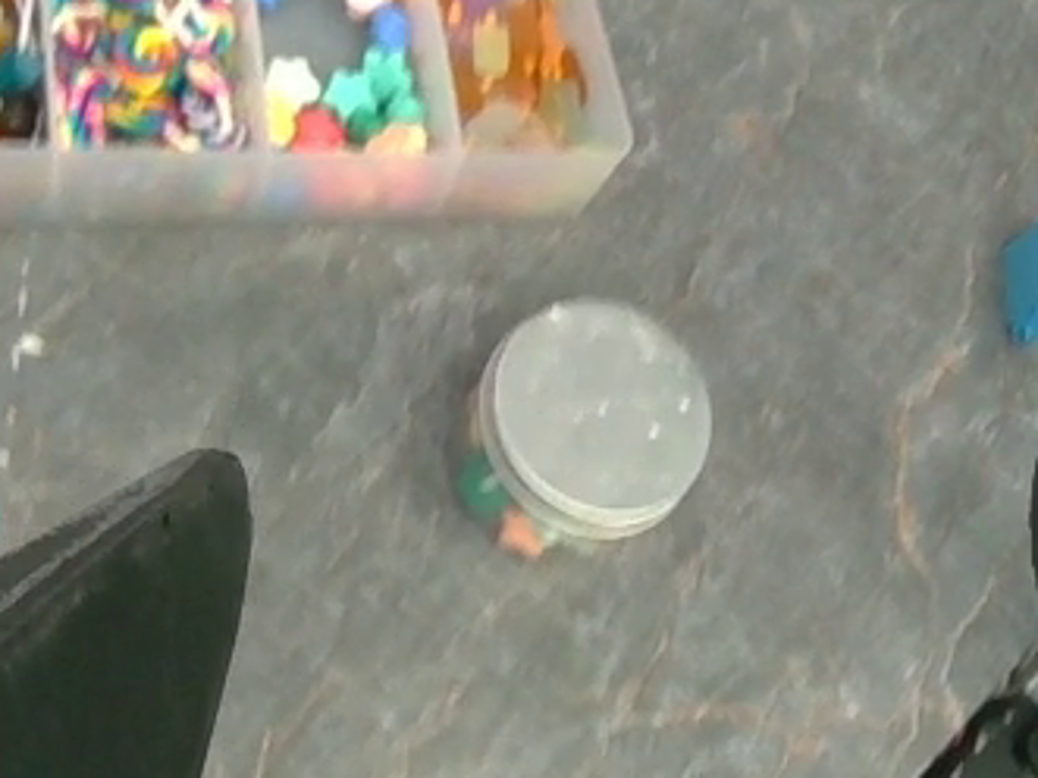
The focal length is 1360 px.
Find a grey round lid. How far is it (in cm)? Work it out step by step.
Position in the image: (597, 384)
Opposite edges: (509, 336), (691, 485)
Size in the image = √((691 − 509)² + (485 − 336)²) = 235 px
Real size ≈ 8.3 cm
Depth = focal length × real size ÷ size in the image = 1360 × 8.3 ÷ 235 = 48.0 cm
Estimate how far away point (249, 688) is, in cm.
45.8
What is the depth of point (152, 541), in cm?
12.2
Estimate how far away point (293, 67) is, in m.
0.543
